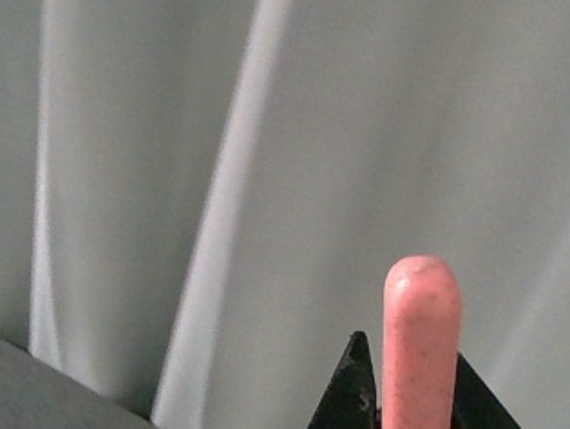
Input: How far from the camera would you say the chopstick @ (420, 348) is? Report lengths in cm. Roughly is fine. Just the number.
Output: 7
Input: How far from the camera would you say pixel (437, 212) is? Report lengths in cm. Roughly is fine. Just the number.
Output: 42
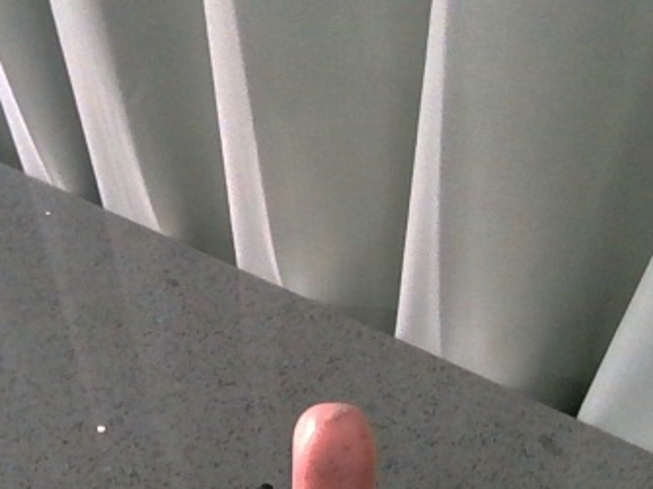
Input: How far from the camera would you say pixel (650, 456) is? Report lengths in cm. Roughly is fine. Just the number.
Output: 43
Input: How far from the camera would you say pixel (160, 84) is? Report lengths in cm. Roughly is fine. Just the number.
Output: 53
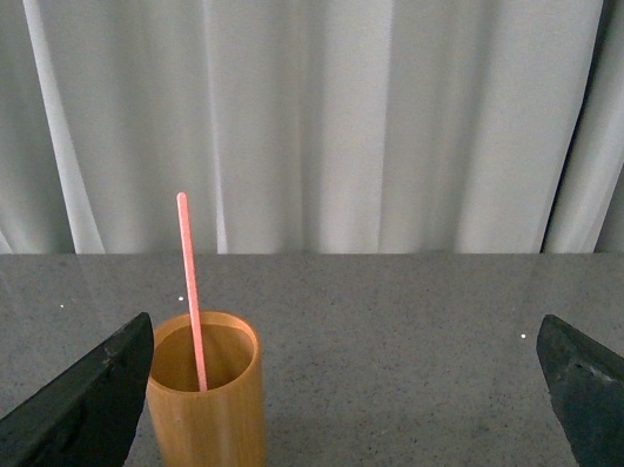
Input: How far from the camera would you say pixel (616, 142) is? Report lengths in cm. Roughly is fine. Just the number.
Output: 58
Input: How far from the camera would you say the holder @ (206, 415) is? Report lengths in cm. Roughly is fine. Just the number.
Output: 29
